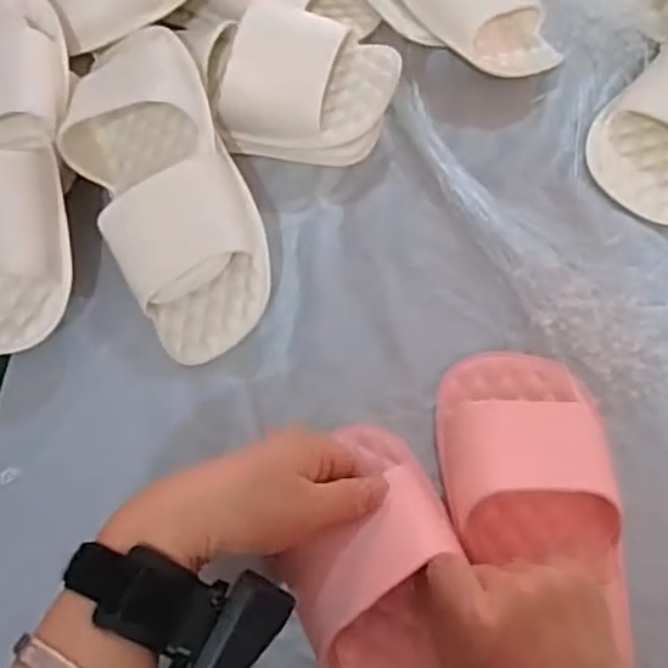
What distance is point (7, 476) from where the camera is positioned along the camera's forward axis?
18.48 inches

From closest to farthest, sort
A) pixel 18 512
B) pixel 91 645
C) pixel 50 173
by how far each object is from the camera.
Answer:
1. pixel 91 645
2. pixel 18 512
3. pixel 50 173

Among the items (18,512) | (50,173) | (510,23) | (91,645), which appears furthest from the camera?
(510,23)

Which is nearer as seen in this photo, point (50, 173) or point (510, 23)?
point (50, 173)

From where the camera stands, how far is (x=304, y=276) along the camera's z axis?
0.529 meters

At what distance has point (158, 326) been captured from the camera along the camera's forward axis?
51.1 cm

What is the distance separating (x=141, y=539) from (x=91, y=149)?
34.6 cm

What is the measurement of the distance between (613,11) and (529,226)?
0.233 metres

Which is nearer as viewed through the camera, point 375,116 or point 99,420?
point 99,420

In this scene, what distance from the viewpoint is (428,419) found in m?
0.458

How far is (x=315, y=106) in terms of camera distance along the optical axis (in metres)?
0.545

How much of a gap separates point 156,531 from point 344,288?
0.796 feet

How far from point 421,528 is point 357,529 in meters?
0.034

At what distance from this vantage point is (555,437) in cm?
41.5

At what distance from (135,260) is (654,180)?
0.369m

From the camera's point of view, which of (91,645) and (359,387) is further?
(359,387)

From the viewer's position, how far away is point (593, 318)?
1.513 ft

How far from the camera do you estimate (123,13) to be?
590mm

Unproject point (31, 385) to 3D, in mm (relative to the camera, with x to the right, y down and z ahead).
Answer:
(-195, 35, 502)

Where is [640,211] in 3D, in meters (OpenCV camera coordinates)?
(0.222, -0.087, 0.518)

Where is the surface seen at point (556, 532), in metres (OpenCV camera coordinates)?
(0.127, 0.113, 0.403)

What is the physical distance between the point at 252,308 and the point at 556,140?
10.75 inches

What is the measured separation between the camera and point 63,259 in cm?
50.0
